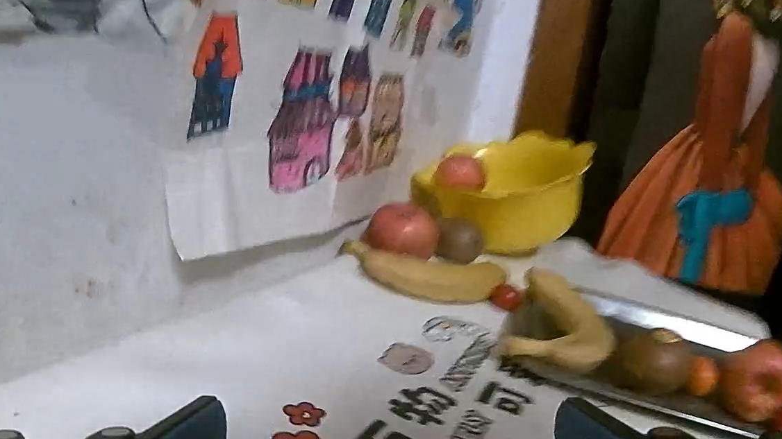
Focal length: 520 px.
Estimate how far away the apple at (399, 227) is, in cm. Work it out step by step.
Real span ≈ 6.9 cm
Opposite edges: (369, 221), (438, 235)
Span in the image = √((438 - 369)² + (235 - 221)²) = 70 px
Distance from the camera = focal length · real span / span in the image = 520 · 6.9 / 70 = 51.3 cm
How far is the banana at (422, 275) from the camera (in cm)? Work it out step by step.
Real span ≈ 12.2 cm
Opposite edges: (361, 265), (494, 287)
Span in the image = √((494 - 361)² + (287 - 265)²) = 135 px
Distance from the camera = focal length · real span / span in the image = 520 · 12.2 / 135 = 47.0 cm
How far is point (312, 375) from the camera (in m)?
0.303
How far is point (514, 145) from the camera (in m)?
0.703
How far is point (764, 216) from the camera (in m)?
1.034
